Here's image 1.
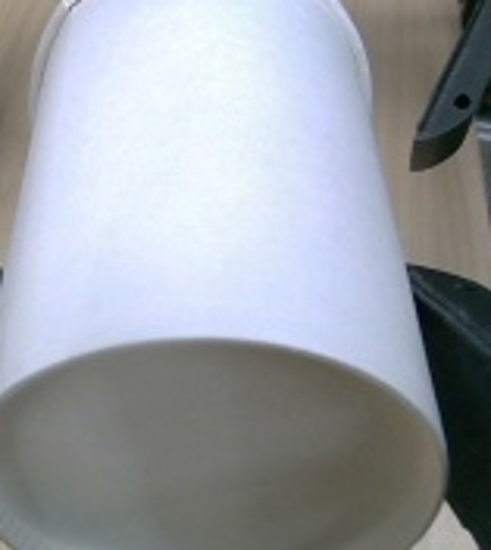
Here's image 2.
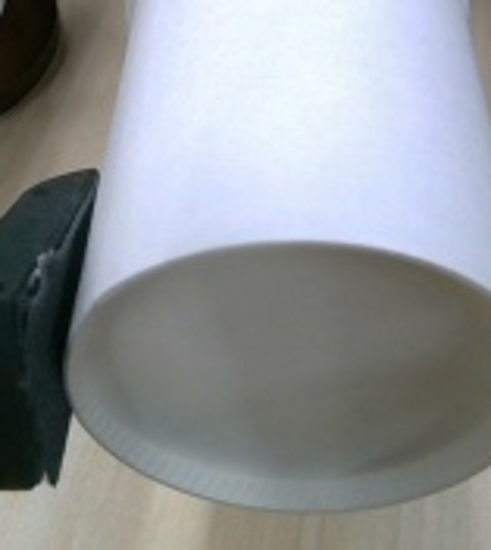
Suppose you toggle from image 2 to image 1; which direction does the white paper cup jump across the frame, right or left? left
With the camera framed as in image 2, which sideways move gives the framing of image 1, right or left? right
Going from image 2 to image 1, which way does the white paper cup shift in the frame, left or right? left
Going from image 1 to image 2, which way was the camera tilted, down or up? down
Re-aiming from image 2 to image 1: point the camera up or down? up
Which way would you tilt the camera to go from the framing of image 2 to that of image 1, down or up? up
